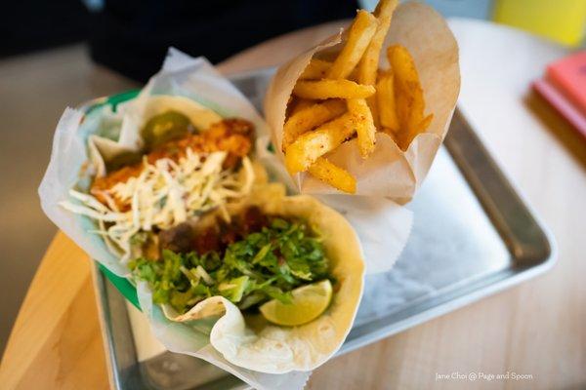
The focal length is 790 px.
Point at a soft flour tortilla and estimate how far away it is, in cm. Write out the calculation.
Position in the image: (303, 337)
Endpoints: (248, 369), (342, 216)
Size in pixels = sqrt((342 - 248)^2 + (369 - 216)^2) = 180 px
True size: about 11.6 cm
Depth = focal length * true size / size in pixels = 790 * 11.6 / 180 = 50.9 cm
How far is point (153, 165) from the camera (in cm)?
57.5
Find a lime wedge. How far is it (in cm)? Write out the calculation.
Position in the image: (300, 305)
Endpoints: (267, 319), (331, 292)
Size in pixels = sqrt((331 - 267)^2 + (319 - 292)^2) = 69 px
True size: about 4.6 cm
Depth = focal length * true size / size in pixels = 790 * 4.6 / 69 = 52.7 cm
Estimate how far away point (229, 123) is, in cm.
58.7
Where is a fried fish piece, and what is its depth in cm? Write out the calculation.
Position in the image: (176, 151)
Endpoints: (90, 188), (252, 128)
Size in pixels = sqrt((252 - 90)^2 + (188 - 128)^2) = 173 px
True size: about 12.7 cm
Depth = focal length * true size / size in pixels = 790 * 12.7 / 173 = 58.0 cm
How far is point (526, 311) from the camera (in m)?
0.575
